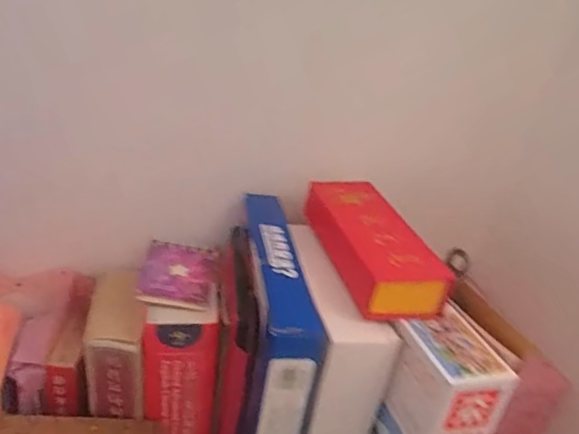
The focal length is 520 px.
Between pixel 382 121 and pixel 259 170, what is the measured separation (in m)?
0.139

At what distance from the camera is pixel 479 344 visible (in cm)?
44.5

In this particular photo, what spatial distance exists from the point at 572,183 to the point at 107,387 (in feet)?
1.699

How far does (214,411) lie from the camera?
55.3cm

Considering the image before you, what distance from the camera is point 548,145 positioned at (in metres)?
0.563

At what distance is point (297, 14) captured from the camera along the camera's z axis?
0.422m

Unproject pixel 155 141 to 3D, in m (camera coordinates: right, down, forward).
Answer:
(-0.141, -0.079, 0.523)

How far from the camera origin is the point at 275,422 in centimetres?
44.8

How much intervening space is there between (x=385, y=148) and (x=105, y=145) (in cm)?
29.6

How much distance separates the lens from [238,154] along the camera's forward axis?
1.826ft

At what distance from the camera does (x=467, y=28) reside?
1.604 feet

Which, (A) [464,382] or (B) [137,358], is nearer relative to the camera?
(A) [464,382]

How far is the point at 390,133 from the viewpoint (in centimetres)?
56.3

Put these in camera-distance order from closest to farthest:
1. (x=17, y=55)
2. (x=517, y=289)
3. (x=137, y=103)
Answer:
1. (x=17, y=55)
2. (x=137, y=103)
3. (x=517, y=289)

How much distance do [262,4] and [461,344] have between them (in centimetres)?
31.3

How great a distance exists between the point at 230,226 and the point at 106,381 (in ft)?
0.735

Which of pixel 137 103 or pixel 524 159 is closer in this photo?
pixel 137 103

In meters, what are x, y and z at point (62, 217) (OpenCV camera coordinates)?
(-0.262, 0.000, 0.565)

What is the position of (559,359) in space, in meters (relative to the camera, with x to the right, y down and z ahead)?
(0.276, 0.147, 0.585)

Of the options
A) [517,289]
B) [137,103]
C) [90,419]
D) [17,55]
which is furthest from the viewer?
[517,289]

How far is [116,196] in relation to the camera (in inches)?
22.23

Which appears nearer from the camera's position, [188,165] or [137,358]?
[137,358]

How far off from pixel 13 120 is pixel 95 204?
5.37 inches
